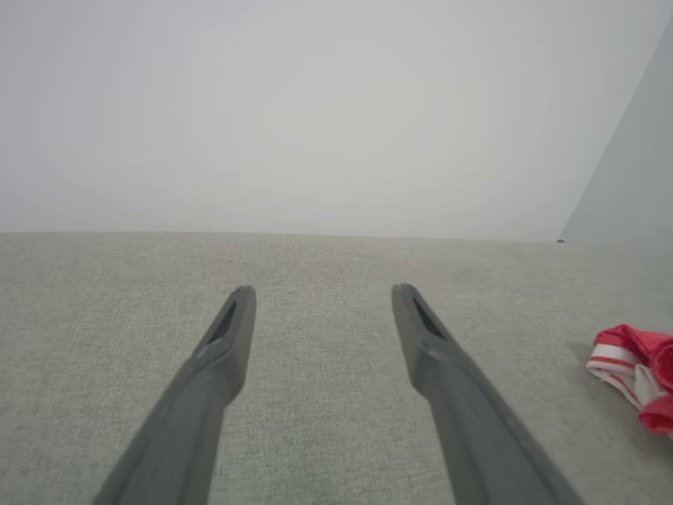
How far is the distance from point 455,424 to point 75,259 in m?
0.355

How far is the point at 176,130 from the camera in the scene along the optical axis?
45.2 centimetres

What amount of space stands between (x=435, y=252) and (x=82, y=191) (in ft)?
1.564

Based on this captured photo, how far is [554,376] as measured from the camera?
24.4 cm

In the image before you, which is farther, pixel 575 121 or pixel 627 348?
pixel 575 121

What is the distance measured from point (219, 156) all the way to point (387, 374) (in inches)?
15.49

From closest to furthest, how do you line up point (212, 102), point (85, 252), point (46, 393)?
point (46, 393)
point (85, 252)
point (212, 102)

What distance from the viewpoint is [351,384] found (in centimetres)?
21.7

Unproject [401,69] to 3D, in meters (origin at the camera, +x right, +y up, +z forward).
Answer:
(0.093, 0.263, 0.485)

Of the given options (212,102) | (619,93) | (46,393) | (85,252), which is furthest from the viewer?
(619,93)

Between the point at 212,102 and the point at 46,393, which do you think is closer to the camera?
the point at 46,393

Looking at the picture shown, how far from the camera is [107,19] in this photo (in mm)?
363

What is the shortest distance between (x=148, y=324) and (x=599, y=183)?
0.831 metres

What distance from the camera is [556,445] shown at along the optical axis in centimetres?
20.1

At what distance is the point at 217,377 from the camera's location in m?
0.077

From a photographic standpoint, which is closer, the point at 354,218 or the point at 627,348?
the point at 627,348

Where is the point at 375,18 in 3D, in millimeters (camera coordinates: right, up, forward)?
(51, 307, 438)

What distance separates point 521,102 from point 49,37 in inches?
26.31

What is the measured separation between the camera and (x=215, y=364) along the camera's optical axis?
0.078 metres

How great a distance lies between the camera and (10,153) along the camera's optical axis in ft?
1.347

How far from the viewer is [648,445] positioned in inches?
8.19

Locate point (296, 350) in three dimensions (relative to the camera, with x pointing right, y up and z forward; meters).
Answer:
(-0.027, -0.066, 0.234)

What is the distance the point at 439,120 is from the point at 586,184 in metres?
0.395
